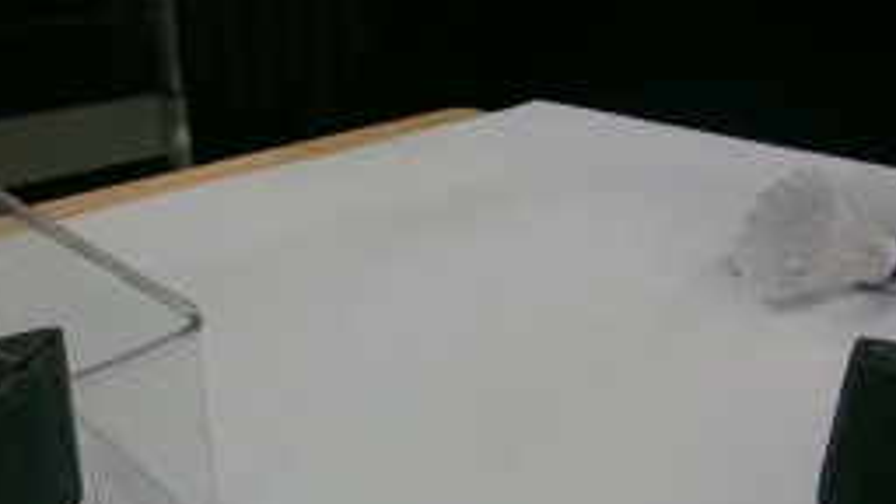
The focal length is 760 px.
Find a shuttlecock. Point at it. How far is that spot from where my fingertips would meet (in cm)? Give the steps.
Where the fingertips would meet: pixel (443, 383), depth ~ 11.4 cm
Shuttlecock: pixel (813, 246), depth ~ 35.8 cm
Forward = object depth - fingertip depth = 35.8 - 11.4 = 24.4 cm
Right of the fingertips ~ 19.7 cm
Down from the fingertips ~ -4.9 cm
Distance = sqrt(forward**2 + right**2 + down**2) = sqrt(24.4**2 + 19.7**2 + (-4.9)**2) = 31.7 cm
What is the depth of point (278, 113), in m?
2.155
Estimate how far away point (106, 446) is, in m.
0.175
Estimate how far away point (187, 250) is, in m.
0.416
